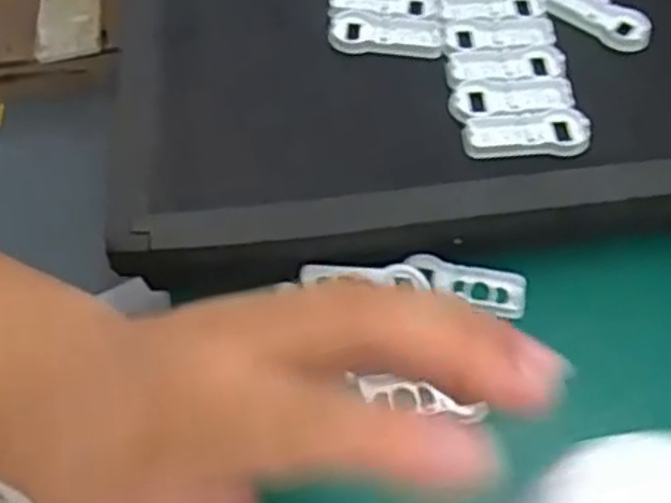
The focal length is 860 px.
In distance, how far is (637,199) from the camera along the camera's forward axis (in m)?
0.368

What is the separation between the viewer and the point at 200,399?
0.231m

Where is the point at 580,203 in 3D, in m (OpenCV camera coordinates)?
(0.106, -0.021, 0.368)

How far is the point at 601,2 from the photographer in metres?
0.429

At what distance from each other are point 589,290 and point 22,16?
3.625ft

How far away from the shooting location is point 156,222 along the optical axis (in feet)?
1.201

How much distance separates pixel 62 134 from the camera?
4.449 ft

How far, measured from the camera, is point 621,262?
42.2 centimetres

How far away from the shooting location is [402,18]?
0.430 m

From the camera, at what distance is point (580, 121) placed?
39.5cm

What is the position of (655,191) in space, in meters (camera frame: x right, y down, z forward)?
(0.138, -0.026, 0.367)

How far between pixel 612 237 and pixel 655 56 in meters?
0.106

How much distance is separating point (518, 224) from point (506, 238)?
11 mm

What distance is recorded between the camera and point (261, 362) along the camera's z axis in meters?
0.225

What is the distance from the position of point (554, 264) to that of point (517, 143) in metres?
0.063

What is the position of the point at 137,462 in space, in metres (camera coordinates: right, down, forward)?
(-0.053, 0.055, 0.244)
